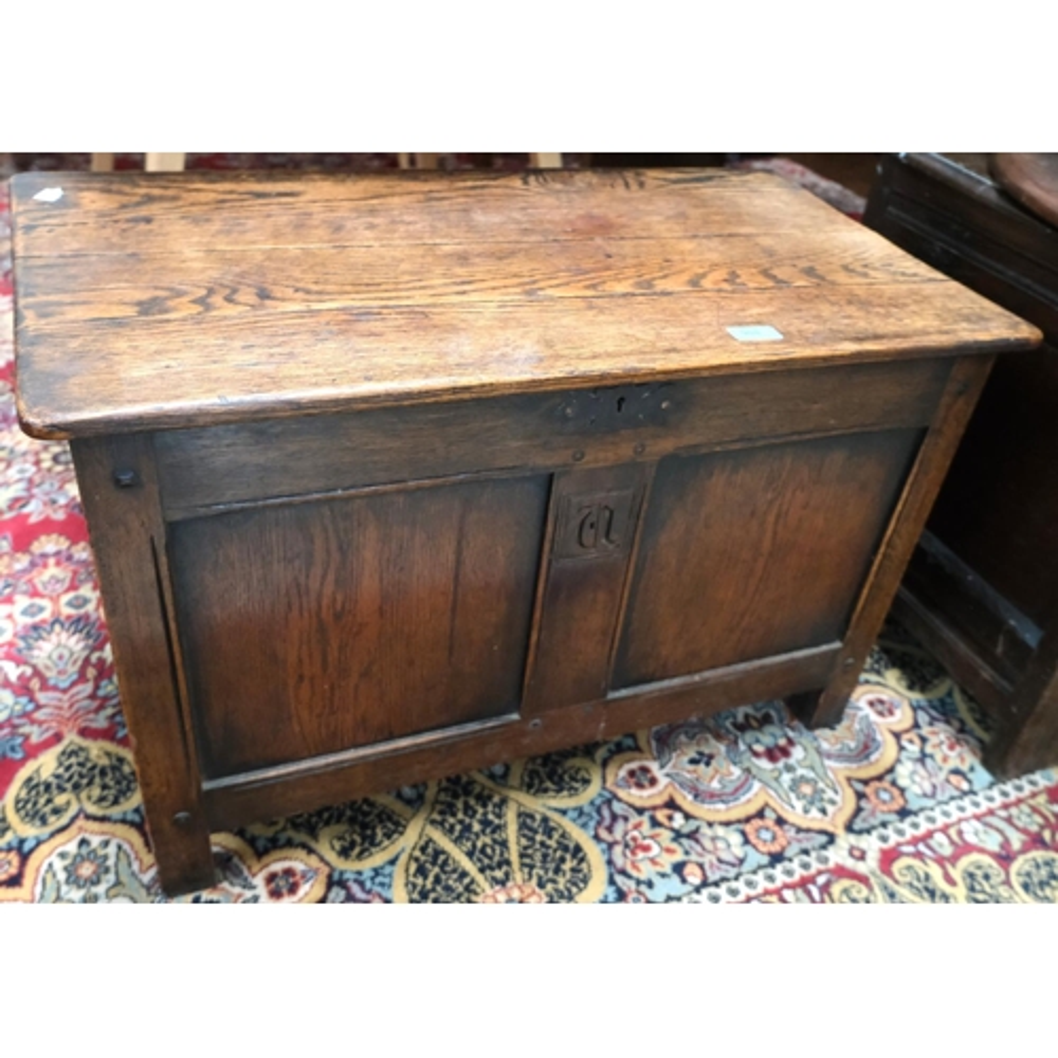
> Checking: how far is the oak blanket box near 479,458 from the recessed wooden panel near 354,616?
A: 0.8 m
B: 1.6 m
C: 0.2 m
D: 0.4 m
C
> What distance is the wooden chest lid from the camera at?
A: 2.5 m
B: 1.3 m
C: 0.7 m
D: 4.9 m
B
> How far are the corner post of chest near 147,646 and the wooden chest lid near 445,288 from each other?
A: 0.2 m
B: 0.4 m
B
